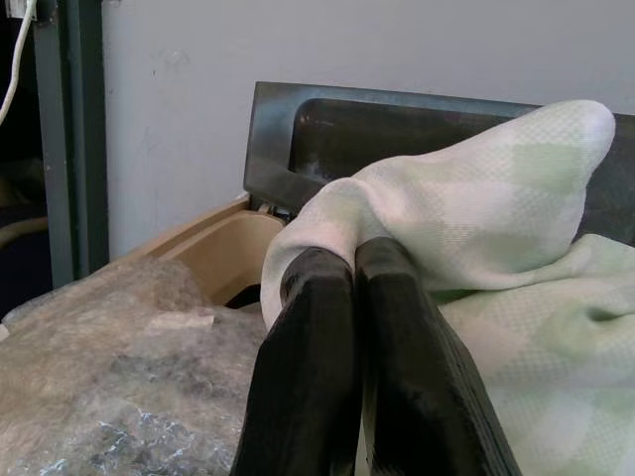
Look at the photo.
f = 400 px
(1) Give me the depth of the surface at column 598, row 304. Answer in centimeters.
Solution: 8.3 centimeters
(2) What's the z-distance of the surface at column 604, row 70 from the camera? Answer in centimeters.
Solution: 42.8 centimeters
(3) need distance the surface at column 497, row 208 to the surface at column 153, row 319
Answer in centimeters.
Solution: 18.3 centimeters
